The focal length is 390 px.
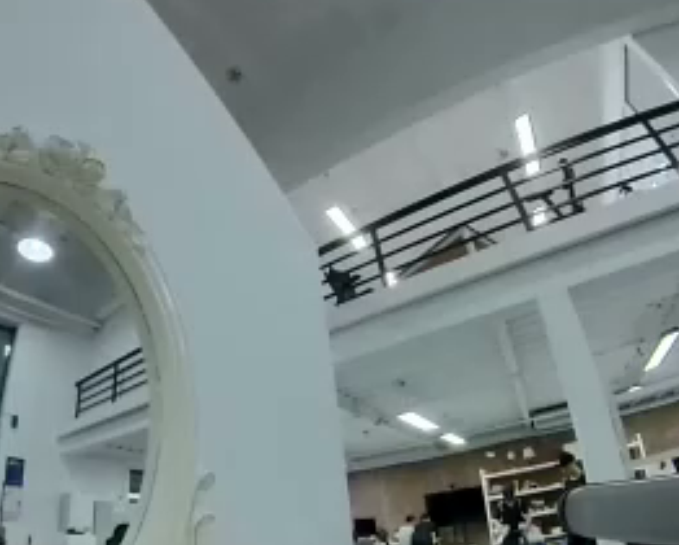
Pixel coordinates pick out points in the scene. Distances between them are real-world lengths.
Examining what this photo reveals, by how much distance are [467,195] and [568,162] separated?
1041 mm

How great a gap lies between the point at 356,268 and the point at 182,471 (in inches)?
138.04

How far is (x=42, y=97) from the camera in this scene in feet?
1.69

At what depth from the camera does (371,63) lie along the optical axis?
4.30 m

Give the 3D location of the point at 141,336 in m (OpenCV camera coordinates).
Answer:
(-0.302, 0.090, 0.543)

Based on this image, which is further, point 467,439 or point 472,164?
point 467,439

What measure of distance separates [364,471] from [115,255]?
24.012 ft

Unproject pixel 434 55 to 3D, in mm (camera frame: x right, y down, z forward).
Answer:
(1079, -2422, 4278)

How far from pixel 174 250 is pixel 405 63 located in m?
4.44

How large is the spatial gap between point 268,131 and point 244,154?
12.314 ft

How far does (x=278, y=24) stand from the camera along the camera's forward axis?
3.91 metres

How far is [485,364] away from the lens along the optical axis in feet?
12.83

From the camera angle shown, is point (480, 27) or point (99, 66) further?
point (480, 27)

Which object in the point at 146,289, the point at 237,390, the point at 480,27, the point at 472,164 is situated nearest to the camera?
the point at 146,289

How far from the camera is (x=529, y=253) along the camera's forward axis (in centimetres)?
298.4

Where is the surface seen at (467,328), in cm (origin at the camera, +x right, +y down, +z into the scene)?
(106.1, 43.4, 317.9)

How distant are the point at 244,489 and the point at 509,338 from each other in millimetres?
3354

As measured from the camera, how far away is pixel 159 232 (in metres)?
0.65

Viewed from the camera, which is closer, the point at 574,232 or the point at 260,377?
the point at 260,377

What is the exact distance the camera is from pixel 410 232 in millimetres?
3939

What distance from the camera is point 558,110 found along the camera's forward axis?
4679 millimetres

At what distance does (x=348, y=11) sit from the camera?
12.822 feet

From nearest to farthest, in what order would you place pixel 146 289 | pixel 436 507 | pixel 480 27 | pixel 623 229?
pixel 146 289, pixel 623 229, pixel 480 27, pixel 436 507
